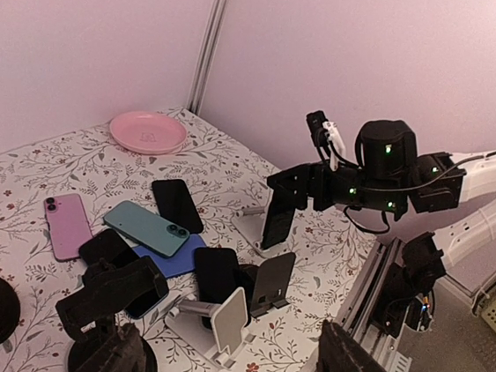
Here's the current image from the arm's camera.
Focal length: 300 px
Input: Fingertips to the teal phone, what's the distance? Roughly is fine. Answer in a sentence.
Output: The separation between the fingertips and the teal phone measures 43 cm.
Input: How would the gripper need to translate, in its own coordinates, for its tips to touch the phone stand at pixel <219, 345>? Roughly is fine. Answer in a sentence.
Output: The end effector reaches the phone stand at pixel <219, 345> with its fingertips after moving 1 cm left, 22 cm down and 15 cm forward.
